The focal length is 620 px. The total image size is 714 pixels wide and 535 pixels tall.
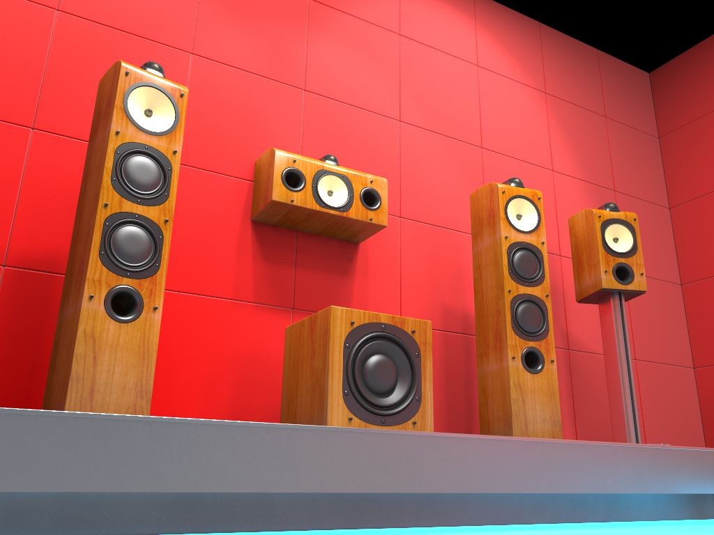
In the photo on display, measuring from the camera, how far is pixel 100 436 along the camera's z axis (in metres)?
1.26

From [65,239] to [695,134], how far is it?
3581mm

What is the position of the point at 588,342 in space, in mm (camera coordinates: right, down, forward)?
(1191, 386, 3187)

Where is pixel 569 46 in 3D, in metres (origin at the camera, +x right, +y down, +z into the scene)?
(1.31, -1.37, 3.81)

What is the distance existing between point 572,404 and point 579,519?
1.00 meters

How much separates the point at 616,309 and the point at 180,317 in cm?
176

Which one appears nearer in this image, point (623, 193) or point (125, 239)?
point (125, 239)

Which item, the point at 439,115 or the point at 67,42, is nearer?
the point at 67,42

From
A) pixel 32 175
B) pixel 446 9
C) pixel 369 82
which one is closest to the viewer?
pixel 32 175

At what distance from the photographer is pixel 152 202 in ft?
5.59

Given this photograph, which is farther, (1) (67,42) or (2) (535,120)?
(2) (535,120)

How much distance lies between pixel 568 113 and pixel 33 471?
3.33 meters

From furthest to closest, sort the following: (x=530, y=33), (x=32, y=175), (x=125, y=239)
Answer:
(x=530, y=33)
(x=32, y=175)
(x=125, y=239)

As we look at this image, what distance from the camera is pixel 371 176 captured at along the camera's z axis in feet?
8.21

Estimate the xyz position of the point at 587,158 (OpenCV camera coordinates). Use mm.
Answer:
(1342, -635, 3601)

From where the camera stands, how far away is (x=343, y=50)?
2911 mm

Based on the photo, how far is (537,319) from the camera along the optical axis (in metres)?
2.30

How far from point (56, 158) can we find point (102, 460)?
129 centimetres

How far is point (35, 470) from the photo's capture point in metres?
1.19

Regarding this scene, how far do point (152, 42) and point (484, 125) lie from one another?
1692 millimetres

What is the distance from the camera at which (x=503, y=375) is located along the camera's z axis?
224 centimetres

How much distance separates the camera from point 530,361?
2312 mm

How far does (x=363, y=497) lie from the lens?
1.72m
